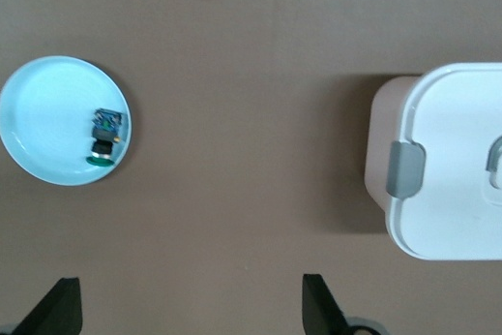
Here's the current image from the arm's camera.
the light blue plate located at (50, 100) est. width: 186 millimeters
